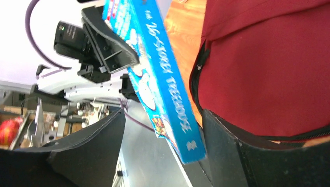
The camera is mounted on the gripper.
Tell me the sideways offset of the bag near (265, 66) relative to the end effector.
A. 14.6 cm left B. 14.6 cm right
B
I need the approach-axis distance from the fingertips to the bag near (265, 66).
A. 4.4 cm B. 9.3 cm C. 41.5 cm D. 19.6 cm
B
